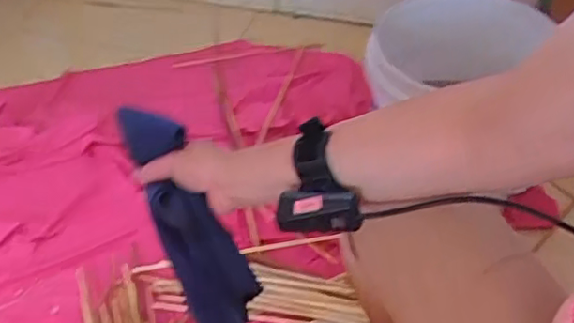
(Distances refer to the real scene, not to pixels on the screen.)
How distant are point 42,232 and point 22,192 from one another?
4.84 inches

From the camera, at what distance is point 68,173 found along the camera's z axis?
115.5 cm

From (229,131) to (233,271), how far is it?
0.625m

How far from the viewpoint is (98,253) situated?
1.042 metres

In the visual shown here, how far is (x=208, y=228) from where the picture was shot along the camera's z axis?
605 mm

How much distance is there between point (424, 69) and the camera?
1.084 metres

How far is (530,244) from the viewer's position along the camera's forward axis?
527mm

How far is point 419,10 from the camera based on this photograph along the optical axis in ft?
3.299

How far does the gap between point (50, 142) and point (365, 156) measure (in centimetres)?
85.1

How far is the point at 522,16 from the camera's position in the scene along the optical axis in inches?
42.53

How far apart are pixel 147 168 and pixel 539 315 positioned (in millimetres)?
390

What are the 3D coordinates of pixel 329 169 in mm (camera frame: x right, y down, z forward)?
(37, 7, 534)

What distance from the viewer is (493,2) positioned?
1.051 metres

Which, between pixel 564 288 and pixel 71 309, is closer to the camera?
pixel 564 288

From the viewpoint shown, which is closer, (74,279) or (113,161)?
(74,279)

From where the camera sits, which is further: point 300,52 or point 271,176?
point 300,52

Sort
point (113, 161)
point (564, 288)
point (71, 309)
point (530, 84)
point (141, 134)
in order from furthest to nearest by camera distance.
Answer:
point (113, 161)
point (71, 309)
point (141, 134)
point (564, 288)
point (530, 84)

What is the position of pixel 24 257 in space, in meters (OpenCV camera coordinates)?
(-0.448, 0.164, 1.030)

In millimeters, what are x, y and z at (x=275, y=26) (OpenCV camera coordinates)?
(-28, -316, 1457)

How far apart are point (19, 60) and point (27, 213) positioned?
0.495 metres

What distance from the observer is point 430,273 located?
0.537 metres

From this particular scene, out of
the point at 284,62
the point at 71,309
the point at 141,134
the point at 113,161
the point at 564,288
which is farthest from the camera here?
the point at 284,62

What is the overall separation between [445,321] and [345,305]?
1.390ft
